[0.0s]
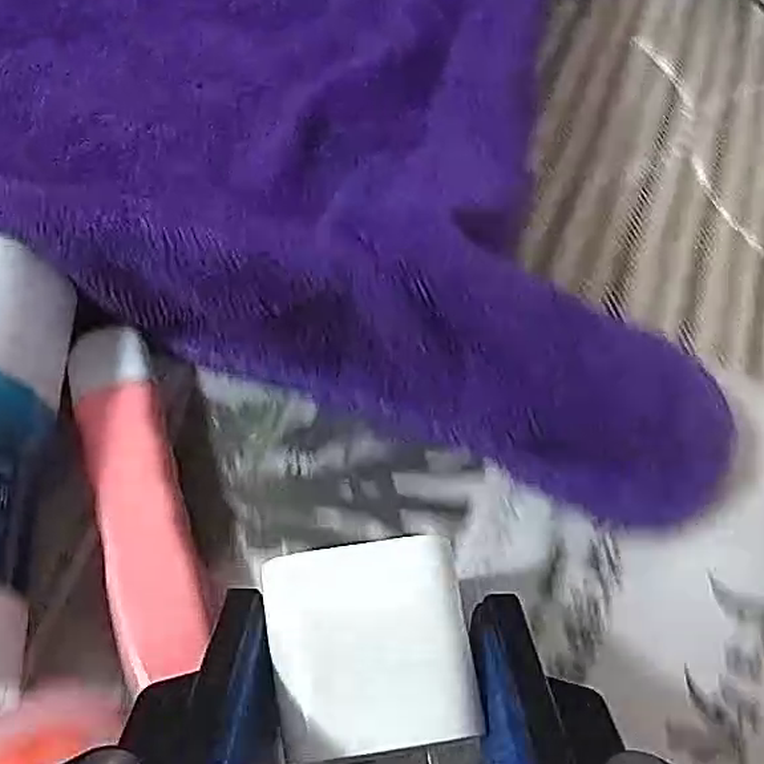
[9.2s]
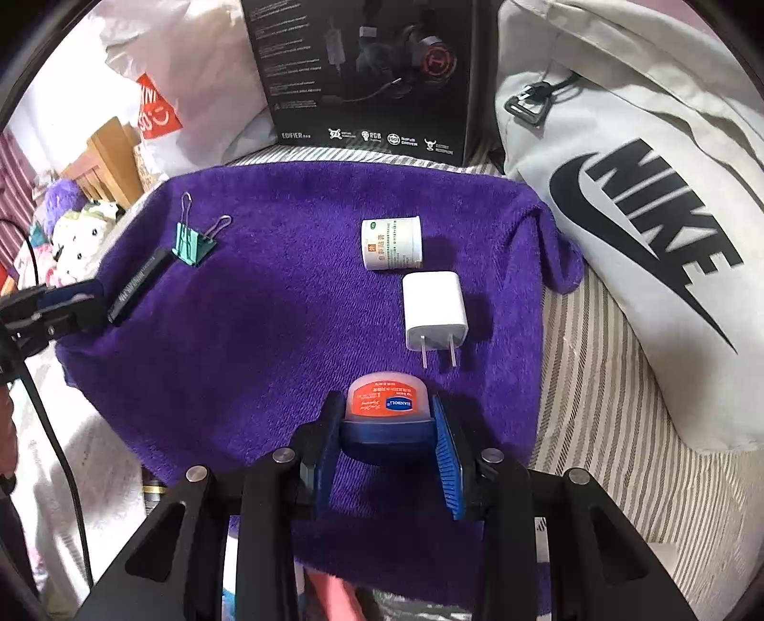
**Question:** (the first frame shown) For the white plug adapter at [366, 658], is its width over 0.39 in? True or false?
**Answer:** true

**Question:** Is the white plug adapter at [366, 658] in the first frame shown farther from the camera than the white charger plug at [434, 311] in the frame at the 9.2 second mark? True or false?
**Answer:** false

